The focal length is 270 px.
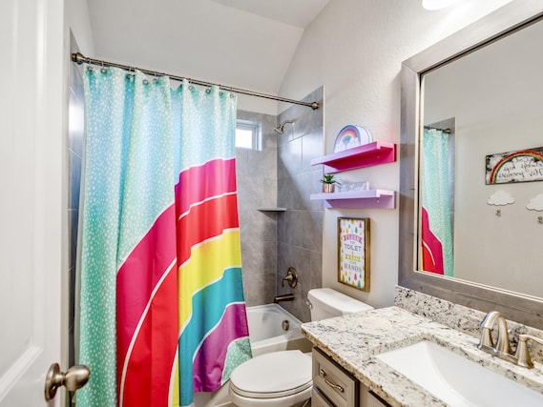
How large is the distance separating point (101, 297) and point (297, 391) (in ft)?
3.51

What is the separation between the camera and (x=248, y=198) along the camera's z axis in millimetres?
2504

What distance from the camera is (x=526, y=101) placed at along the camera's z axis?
81 cm

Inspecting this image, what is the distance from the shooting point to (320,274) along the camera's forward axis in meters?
1.87

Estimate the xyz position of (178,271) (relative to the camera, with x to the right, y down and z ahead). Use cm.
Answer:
(-52, 38, 153)

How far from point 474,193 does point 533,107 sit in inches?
12.2

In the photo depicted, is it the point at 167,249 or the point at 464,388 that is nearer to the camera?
the point at 464,388

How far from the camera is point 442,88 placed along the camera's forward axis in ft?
3.54

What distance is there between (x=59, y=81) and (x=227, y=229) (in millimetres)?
1192

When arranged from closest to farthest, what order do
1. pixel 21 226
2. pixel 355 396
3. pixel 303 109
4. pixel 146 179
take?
pixel 21 226 < pixel 355 396 < pixel 146 179 < pixel 303 109

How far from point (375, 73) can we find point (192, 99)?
1073mm

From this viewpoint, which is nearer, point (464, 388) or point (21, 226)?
point (21, 226)

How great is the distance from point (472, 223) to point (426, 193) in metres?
0.22

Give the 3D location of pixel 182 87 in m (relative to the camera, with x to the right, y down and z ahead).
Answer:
(-0.53, -0.70, 1.62)

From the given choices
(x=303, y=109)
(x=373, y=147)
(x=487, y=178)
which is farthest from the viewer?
(x=303, y=109)

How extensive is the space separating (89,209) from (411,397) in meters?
1.50

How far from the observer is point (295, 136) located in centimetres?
226

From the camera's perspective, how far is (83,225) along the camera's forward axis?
1354 millimetres

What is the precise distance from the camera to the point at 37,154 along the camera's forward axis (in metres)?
0.52

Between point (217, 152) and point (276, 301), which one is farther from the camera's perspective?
point (276, 301)

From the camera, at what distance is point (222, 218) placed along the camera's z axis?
168cm

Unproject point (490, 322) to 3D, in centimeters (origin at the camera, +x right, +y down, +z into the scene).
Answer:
(66, 36, 78)

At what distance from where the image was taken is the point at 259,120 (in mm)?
2526
